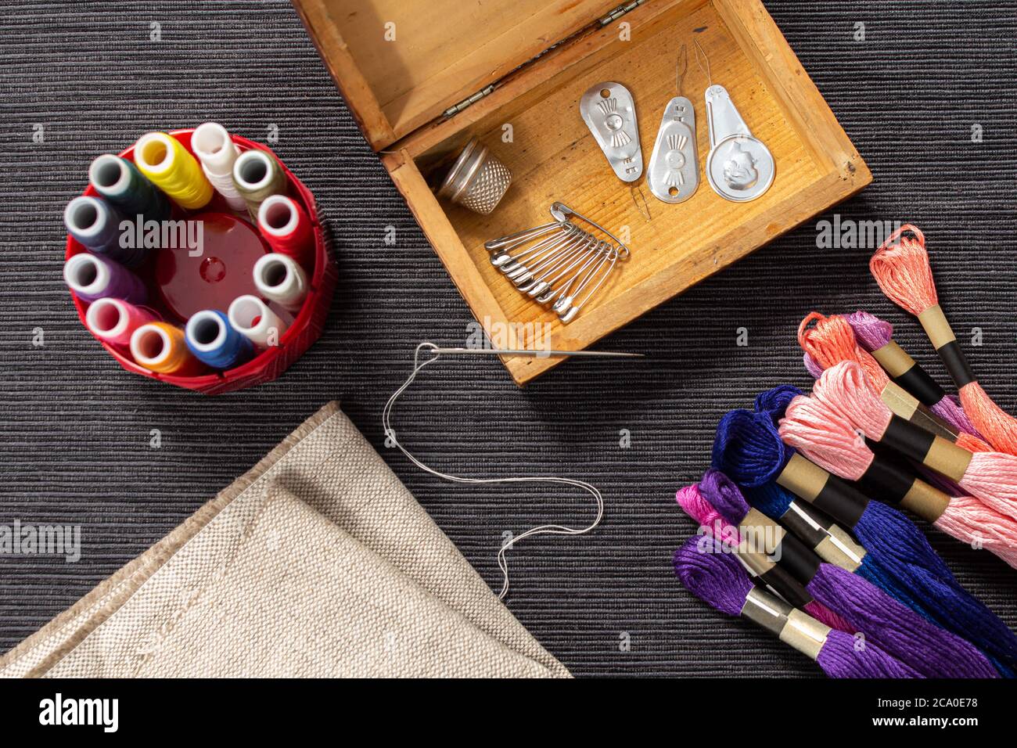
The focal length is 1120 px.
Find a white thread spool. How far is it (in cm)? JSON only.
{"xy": [217, 161], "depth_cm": 41.4}
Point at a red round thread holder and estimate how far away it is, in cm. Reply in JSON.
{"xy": [212, 273], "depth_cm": 45.6}
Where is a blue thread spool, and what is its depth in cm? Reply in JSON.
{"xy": [101, 230], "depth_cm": 41.3}
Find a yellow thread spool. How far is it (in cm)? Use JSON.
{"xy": [173, 170], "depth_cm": 41.4}
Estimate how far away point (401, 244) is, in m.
0.495
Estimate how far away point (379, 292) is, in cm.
49.4
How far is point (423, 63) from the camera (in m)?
0.438
